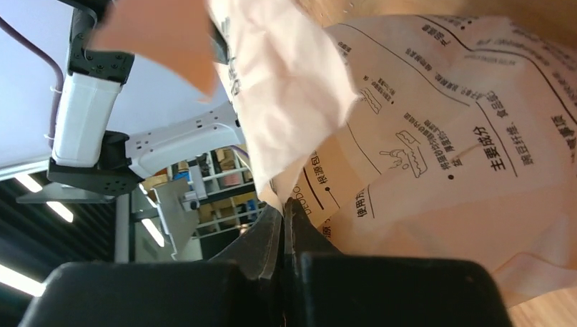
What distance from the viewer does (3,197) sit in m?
2.40

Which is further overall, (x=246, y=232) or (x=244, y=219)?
(x=244, y=219)

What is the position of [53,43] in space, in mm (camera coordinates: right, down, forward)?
(-490, -251, 627)

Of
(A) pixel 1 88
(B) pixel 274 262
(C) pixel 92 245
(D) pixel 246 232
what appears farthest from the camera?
(C) pixel 92 245

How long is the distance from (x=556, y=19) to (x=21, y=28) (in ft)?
2.68

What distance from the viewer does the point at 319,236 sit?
0.304ft

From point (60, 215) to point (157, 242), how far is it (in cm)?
135.3

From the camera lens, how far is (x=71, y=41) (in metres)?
0.30

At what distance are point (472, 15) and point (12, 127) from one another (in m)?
0.98

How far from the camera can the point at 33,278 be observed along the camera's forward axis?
2.48 meters

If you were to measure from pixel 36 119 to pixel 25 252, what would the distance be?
8.046 feet

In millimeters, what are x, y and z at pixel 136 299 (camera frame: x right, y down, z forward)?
(-16, 14, 31)

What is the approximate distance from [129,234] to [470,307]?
4.19 m

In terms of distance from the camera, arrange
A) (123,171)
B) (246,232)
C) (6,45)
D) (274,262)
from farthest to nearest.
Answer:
(6,45), (123,171), (246,232), (274,262)

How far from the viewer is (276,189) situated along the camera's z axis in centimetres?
11.0

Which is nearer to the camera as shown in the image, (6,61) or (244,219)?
(6,61)

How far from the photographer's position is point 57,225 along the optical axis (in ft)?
9.22

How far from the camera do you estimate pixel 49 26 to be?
600 millimetres

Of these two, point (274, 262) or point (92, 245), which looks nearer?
point (274, 262)

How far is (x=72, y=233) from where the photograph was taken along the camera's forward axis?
295.7 centimetres

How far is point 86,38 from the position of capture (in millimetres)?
298

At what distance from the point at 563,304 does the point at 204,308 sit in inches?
10.60

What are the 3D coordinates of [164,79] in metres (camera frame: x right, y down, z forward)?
(-0.315, -0.212, 0.769)
